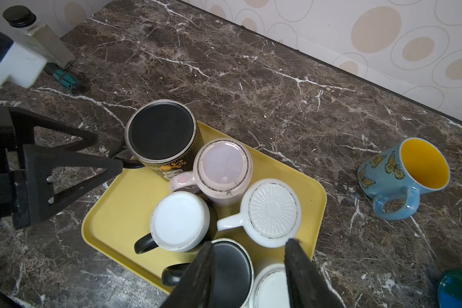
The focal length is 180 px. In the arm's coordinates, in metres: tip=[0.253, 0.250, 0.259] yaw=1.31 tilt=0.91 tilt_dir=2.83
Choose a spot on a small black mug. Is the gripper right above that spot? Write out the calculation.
Small black mug: pixel (233, 265)
Spot straight below the gripper: (240, 243)
Gap right in the picture: about -0.008 m
Gap up in the picture: about -0.024 m
Picture right, in the arm's axes = (cos(yaw), sin(yaw)) = (cos(1.31), sin(1.31)) = (0.258, 0.966)
Picture up, in the arm's axes = (-sin(yaw), cos(yaw)) = (-0.966, 0.258)
Move = gap right * picture right + gap up * picture up = -0.008 * (0.258, 0.966) + (-0.024) * (-0.966, 0.258) = (0.021, -0.014) m
Target = tip + move = (0.253, 0.250) + (0.021, -0.014) = (0.274, 0.236) m
Distance to move = sqrt(0.021^2 + (-0.014)^2) = 0.025 m
Lined up (within 0.02 m)? 0.025 >= 0.02, so no
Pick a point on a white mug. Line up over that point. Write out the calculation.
White mug: pixel (271, 287)
Spot straight below the gripper: (240, 243)
Gap right in the picture: about 0.041 m
Gap up in the picture: about -0.049 m
Picture right, in the arm's axes = (cos(yaw), sin(yaw)) = (cos(1.31), sin(1.31)) = (0.258, 0.966)
Picture up, in the arm's axes = (-sin(yaw), cos(yaw)) = (-0.966, 0.258)
Move = gap right * picture right + gap up * picture up = 0.041 * (0.258, 0.966) + (-0.049) * (-0.966, 0.258) = (0.058, 0.027) m
Target = tip + move = (0.253, 0.250) + (0.058, 0.027) = (0.311, 0.277) m
Distance to move = sqrt(0.058^2 + 0.027^2) = 0.064 m
Lined up before the move (within 0.02 m)? 0.064 >= 0.02, so no
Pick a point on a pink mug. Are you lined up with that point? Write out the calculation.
Pink mug: pixel (222, 168)
Spot straight below the gripper: (240, 243)
Gap right in the picture: about -0.028 m
Gap up in the picture: about 0.088 m
Picture right, in the arm's axes = (cos(yaw), sin(yaw)) = (cos(1.31), sin(1.31)) = (0.258, 0.966)
Picture up, in the arm's axes = (-sin(yaw), cos(yaw)) = (-0.966, 0.258)
Move = gap right * picture right + gap up * picture up = -0.028 * (0.258, 0.966) + 0.088 * (-0.966, 0.258) = (-0.092, -0.004) m
Target = tip + move = (0.253, 0.250) + (-0.092, -0.004) = (0.161, 0.246) m
Distance to move = sqrt((-0.092)^2 + (-0.004)^2) = 0.092 m
Lined up (within 0.02 m)? 0.092 >= 0.02, so no
